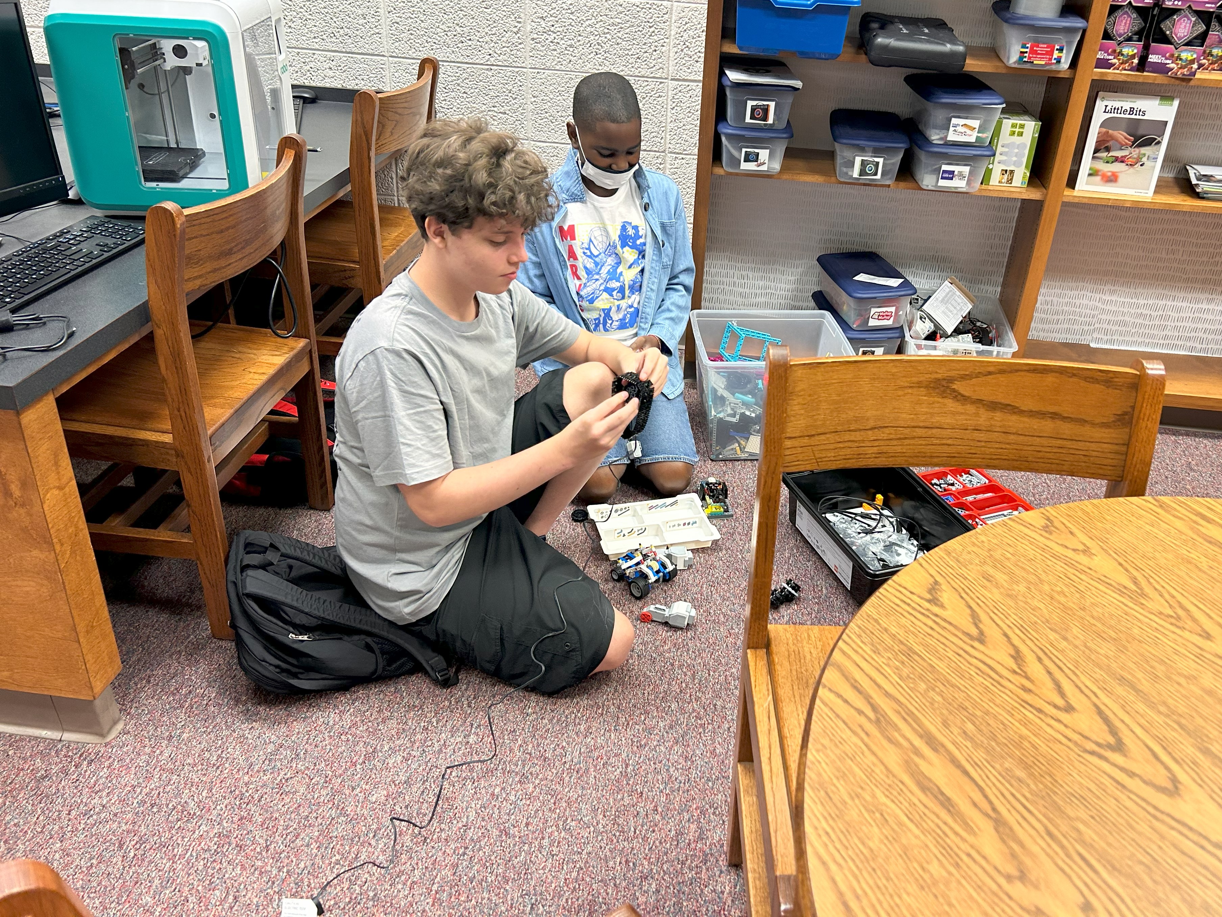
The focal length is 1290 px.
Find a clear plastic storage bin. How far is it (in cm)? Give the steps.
Pixel: (750, 370)
Endpoints: (706, 428), (798, 310)
Apparent size = sqrt((798 - 706)^2 + (428 - 310)^2) = 150 px
Real size: about 34.9 cm
Depth = focal length * real size / apparent size = 1290 * 34.9 / 150 = 300.1 cm
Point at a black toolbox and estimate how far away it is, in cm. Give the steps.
Pixel: (867, 487)
Endpoints: (791, 513), (969, 524)
Apparent size = sqrt((969 - 791)^2 + (524 - 513)^2) = 178 px
Real size: about 37.7 cm
Depth = focal length * real size / apparent size = 1290 * 37.7 / 178 = 273.2 cm
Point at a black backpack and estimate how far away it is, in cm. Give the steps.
Pixel: (312, 620)
Endpoints: (228, 571), (446, 685)
Apparent size = sqrt((446 - 228)^2 + (685 - 571)^2) = 246 px
Real size: about 43.3 cm
Depth = focal length * real size / apparent size = 1290 * 43.3 / 246 = 227.1 cm
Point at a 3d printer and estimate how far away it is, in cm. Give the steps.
Pixel: (169, 88)
Endpoints: (52, 74), (289, 101)
Apparent size = sqrt((289 - 52)^2 + (101 - 74)^2) = 239 px
Real size: about 44.3 cm
Depth = focal length * real size / apparent size = 1290 * 44.3 / 239 = 239.1 cm
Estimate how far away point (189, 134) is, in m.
2.446
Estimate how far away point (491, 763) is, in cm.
218.1
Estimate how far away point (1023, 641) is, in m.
1.440
